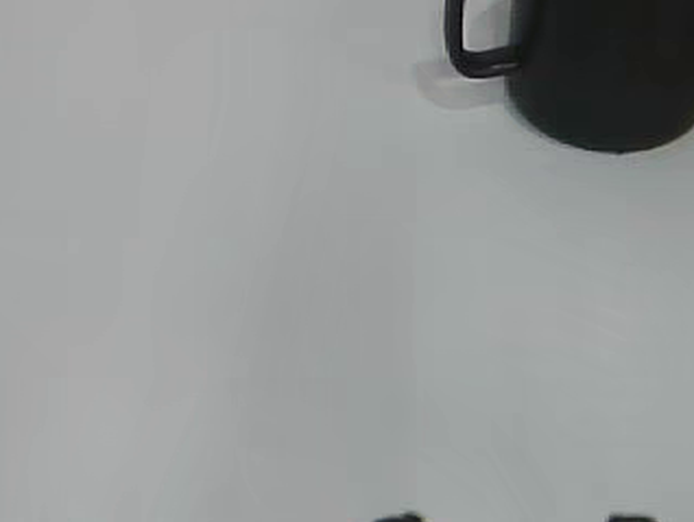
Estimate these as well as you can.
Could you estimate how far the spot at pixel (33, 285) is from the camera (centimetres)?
39.9 centimetres.
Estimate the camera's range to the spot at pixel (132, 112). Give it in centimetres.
46.8 centimetres.
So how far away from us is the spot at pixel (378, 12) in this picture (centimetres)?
51.4 centimetres.
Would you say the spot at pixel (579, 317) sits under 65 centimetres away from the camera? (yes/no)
Yes.
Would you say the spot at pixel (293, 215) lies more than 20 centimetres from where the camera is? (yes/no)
Yes.
